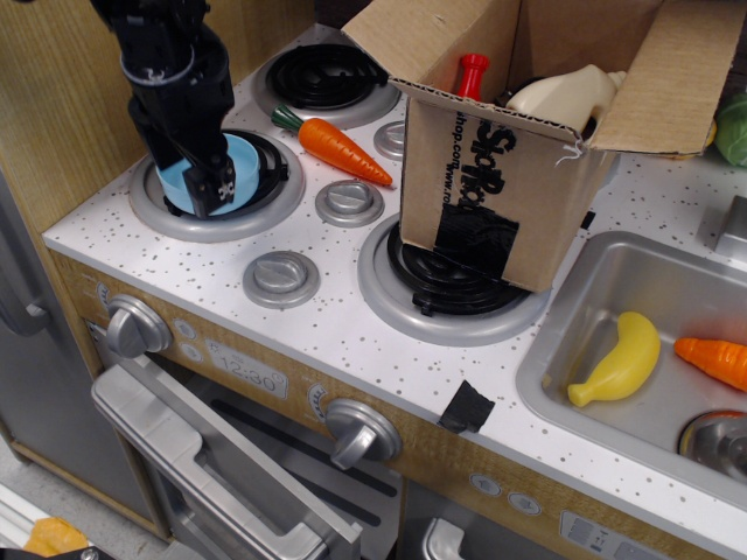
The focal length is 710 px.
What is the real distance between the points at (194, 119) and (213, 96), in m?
0.018
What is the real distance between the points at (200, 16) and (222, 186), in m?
0.096
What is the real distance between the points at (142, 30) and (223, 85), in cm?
6.6
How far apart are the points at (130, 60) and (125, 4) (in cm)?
2.9
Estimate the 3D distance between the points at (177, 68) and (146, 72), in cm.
1.7
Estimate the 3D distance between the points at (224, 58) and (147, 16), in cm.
5.5
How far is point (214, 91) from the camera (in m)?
0.414
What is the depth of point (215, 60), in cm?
39.7
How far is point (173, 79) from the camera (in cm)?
38.0
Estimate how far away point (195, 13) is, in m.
0.372
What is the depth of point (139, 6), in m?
0.358
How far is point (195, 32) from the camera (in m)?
0.376
